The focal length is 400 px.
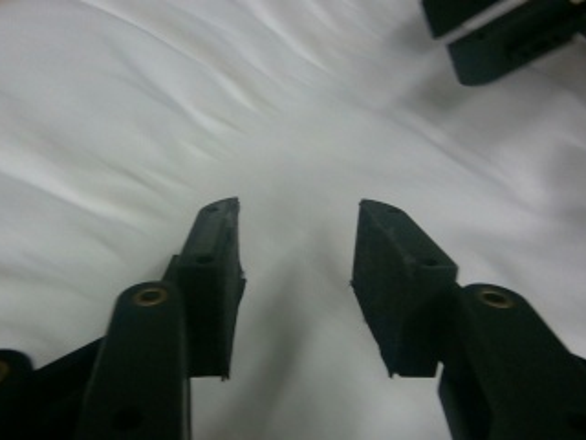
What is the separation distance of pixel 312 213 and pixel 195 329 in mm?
124

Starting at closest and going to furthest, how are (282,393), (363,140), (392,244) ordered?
1. (392,244)
2. (282,393)
3. (363,140)

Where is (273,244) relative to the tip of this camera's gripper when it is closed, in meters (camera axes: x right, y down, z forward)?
(-0.010, 0.004, 0.073)

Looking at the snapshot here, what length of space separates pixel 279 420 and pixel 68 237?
4.87 inches

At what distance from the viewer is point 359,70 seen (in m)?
0.251

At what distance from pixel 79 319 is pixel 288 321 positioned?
88 mm

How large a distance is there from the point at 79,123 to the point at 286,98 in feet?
0.390

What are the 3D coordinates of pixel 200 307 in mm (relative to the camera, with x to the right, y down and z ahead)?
(-18, 17, 77)

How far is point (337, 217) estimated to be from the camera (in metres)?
0.196

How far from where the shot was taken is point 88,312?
16.2 centimetres

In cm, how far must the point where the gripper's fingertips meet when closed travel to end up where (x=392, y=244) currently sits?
3.5

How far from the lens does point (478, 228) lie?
20.1 centimetres

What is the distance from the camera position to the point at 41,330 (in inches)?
6.14

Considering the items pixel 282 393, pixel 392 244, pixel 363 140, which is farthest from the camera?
pixel 363 140

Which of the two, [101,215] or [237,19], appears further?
[237,19]

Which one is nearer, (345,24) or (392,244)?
(392,244)

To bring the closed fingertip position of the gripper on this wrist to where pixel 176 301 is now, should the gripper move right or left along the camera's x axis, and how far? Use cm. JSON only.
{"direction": "left", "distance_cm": 2.1}

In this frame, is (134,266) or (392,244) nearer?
(392,244)

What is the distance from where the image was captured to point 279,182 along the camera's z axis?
0.204 metres

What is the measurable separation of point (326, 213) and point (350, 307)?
0.154 ft

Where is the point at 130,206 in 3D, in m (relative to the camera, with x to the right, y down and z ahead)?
(-0.080, -0.007, 0.190)

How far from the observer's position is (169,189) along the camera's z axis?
19.6 cm

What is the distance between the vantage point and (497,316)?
0.220 ft

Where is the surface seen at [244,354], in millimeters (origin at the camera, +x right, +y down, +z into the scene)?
(-20, 55, 161)

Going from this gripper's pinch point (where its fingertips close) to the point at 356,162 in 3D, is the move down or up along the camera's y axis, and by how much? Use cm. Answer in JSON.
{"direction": "up", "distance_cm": 3.8}

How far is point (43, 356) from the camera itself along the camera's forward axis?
0.151 m

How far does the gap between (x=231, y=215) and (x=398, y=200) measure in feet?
0.403
